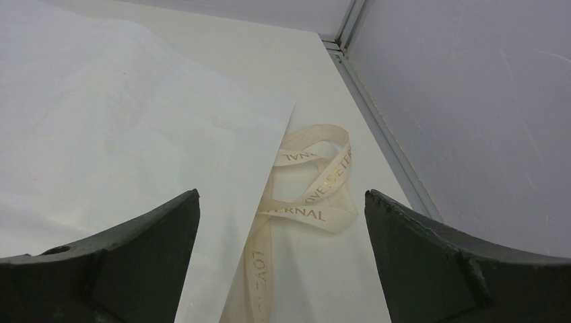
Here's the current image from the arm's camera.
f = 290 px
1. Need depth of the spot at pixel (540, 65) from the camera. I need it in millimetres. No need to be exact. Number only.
275
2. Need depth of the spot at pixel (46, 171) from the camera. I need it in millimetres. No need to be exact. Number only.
228
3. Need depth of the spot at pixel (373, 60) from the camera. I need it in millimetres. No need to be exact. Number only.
503
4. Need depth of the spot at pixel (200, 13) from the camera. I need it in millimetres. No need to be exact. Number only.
470
